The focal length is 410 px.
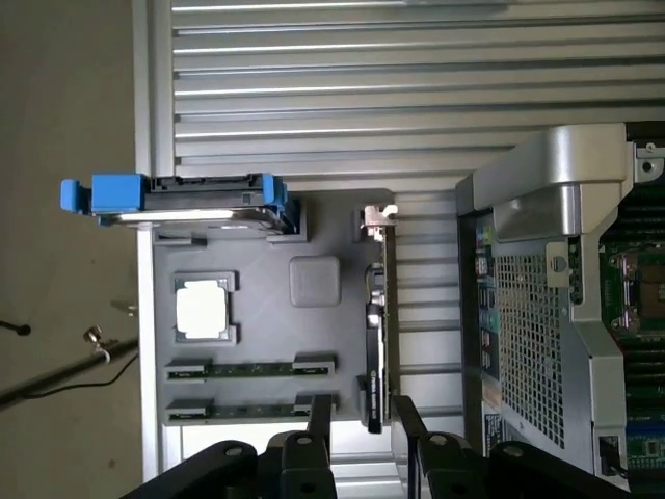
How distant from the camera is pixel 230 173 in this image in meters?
0.38

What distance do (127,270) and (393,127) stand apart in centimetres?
111.8

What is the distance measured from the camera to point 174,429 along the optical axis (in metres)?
0.37

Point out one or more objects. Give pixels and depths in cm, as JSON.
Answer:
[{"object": "gpu", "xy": [377, 334], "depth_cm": 28.8}, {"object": "grey parts tray", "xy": [342, 235], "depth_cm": 37.0}]

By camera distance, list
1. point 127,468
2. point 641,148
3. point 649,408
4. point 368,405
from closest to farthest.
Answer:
point 641,148 → point 368,405 → point 649,408 → point 127,468

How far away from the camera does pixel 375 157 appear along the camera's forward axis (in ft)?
1.24

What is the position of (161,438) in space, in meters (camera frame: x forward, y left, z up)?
(0.374, 0.157, -0.170)

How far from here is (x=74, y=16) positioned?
1270 mm

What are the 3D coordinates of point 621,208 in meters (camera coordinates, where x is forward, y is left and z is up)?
(0.353, -0.253, 0.040)

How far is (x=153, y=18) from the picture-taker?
37.8 centimetres

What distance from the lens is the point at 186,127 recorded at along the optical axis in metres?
0.38

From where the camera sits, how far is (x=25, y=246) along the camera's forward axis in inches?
49.73

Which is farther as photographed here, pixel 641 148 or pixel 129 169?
pixel 129 169

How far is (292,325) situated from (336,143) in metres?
0.17

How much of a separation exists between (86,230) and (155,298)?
1077 mm

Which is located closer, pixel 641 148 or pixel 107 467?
pixel 641 148

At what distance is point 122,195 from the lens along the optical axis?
0.21 metres

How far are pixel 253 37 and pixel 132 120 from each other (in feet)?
3.46
